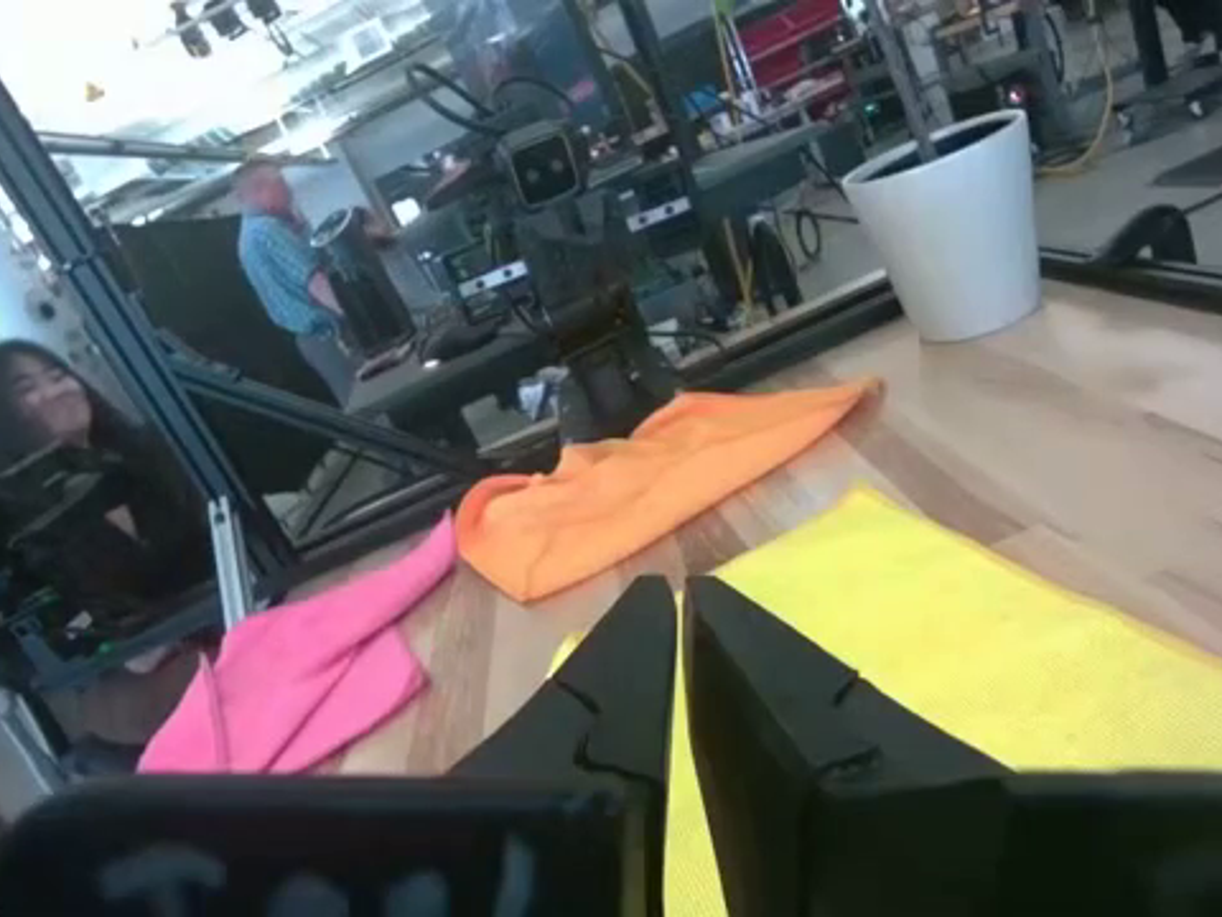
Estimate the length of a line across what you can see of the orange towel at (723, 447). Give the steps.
Actual size: about 34.1 cm
Edge pixels: (465, 559), (879, 381)
Size in the image = sqrt((879 - 465)^2 + (559 - 381)^2) = 451 px
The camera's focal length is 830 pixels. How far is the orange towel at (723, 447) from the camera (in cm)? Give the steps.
Distance from the camera = focal length * actual size / size in the image = 830 * 34.1 / 451 = 62.8 cm
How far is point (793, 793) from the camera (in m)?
0.062
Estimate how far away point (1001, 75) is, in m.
4.414
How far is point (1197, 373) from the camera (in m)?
0.451
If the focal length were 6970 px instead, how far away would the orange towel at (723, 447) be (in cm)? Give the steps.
Distance from the camera = focal length * actual size / size in the image = 6970 * 34.1 / 451 = 527.0 cm
